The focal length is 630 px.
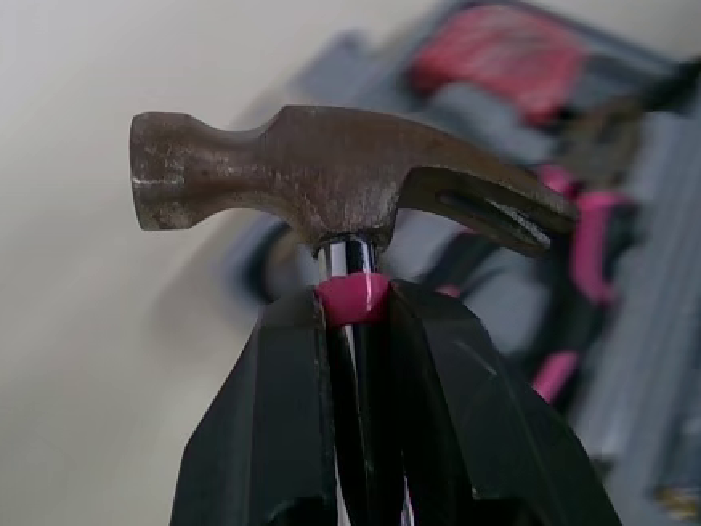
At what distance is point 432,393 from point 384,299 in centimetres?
3.1

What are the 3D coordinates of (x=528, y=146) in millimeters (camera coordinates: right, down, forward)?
(67, -44, 241)

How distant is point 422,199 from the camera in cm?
11.2

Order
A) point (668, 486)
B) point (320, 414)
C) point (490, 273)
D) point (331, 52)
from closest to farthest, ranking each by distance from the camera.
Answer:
point (320, 414) → point (668, 486) → point (490, 273) → point (331, 52)

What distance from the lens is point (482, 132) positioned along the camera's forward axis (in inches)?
9.59

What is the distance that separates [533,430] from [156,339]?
5.87 inches

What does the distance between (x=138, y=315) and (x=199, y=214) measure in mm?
104

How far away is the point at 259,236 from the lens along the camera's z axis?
209 millimetres

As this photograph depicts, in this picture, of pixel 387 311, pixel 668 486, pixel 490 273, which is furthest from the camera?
pixel 490 273

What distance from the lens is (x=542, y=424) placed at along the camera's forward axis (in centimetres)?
6.7

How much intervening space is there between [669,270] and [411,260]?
8.3 cm

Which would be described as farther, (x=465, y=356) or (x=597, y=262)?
(x=597, y=262)

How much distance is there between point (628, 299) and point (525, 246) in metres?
0.106

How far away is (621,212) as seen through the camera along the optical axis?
0.729ft

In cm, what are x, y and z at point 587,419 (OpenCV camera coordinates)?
(6.6, 4.3, 18.1)

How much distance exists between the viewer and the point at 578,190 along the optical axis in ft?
0.742

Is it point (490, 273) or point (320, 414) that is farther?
point (490, 273)

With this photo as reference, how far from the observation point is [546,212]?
0.110 m

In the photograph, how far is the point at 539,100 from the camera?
0.249 m

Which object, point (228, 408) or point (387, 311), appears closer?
point (228, 408)

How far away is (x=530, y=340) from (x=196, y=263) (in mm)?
108

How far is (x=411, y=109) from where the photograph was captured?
24.8cm

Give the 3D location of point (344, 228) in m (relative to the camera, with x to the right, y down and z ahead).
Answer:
(-0.001, -0.005, 0.103)
